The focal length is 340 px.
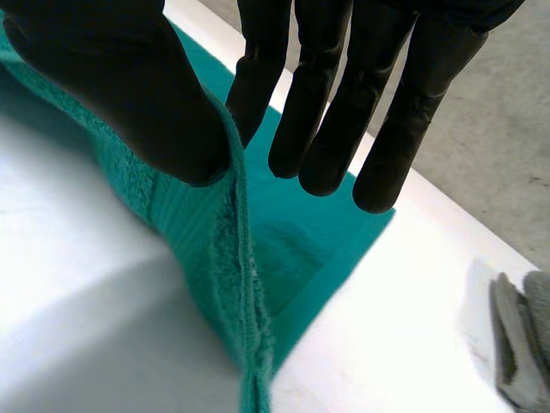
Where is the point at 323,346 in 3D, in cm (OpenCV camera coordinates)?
(3.1, 8.7, 20.6)

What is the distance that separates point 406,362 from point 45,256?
228 mm

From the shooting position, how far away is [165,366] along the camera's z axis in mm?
152

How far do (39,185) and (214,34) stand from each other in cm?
53.1

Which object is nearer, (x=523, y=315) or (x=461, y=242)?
(x=523, y=315)

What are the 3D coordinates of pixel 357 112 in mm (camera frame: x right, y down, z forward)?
(32, -34, 126)

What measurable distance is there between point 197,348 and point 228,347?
0.63 inches

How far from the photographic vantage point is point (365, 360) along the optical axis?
21.4 cm

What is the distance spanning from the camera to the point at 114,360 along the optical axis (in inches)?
5.66

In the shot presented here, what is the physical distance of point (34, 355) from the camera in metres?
0.131

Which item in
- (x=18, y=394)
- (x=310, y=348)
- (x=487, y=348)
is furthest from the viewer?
(x=487, y=348)

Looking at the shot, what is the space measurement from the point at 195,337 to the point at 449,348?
8.20 inches

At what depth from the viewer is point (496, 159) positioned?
566 millimetres

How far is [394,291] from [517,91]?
0.448 m

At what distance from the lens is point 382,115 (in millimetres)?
641

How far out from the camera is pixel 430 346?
25.6cm

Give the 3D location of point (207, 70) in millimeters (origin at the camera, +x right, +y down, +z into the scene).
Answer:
(-86, -177, 451)

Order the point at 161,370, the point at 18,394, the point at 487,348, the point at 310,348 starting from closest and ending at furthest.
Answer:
the point at 18,394
the point at 161,370
the point at 310,348
the point at 487,348

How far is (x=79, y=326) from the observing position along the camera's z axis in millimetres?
146

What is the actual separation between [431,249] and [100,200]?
0.351 metres

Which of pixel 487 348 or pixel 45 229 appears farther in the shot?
pixel 487 348

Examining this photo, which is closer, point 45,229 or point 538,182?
point 45,229

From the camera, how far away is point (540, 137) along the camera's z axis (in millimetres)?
528
